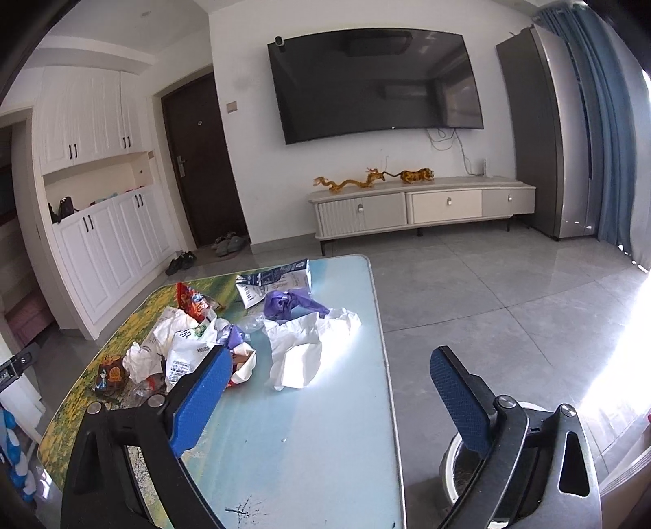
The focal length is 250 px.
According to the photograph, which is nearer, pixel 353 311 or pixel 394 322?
pixel 353 311

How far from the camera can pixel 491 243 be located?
1.497m

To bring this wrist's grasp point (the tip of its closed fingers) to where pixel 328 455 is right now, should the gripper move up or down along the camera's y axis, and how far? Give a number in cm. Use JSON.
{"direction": "down", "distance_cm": 11.7}

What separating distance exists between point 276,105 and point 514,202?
195.5cm

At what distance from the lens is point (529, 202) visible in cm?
148.6

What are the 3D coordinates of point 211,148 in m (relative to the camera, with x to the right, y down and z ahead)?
(-1.264, -1.360, 2.180)

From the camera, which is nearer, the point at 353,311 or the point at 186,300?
the point at 353,311

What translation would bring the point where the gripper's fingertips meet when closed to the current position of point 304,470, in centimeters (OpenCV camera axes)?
(-2.4, 12.7, 3.6)

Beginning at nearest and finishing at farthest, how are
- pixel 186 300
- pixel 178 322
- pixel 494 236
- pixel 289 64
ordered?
1. pixel 178 322
2. pixel 186 300
3. pixel 289 64
4. pixel 494 236

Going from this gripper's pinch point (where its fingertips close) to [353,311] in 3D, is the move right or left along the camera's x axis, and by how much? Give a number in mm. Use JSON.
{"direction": "right", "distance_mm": 31}

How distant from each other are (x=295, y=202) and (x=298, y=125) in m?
0.596

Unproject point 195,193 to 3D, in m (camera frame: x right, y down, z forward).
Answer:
(-1.524, -0.945, 2.415)

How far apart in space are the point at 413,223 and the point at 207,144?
7.253 ft

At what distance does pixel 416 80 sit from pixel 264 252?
185.4 cm

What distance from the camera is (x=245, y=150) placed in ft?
5.515

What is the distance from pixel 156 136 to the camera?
1.913m

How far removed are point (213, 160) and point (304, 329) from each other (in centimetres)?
261.0

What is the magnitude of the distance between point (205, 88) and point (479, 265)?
2.981m

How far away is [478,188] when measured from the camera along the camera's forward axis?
1.483m

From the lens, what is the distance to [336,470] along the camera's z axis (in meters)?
0.163

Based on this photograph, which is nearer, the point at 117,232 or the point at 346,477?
the point at 346,477

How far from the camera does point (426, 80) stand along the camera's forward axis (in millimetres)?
1330

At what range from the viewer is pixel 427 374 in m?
0.735

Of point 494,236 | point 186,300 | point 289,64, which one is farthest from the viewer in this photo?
point 494,236

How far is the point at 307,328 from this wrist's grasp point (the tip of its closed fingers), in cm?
21.0

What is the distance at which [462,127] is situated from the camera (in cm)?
148.8

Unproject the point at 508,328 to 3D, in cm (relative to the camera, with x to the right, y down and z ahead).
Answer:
(70.8, 20.5, 80.6)
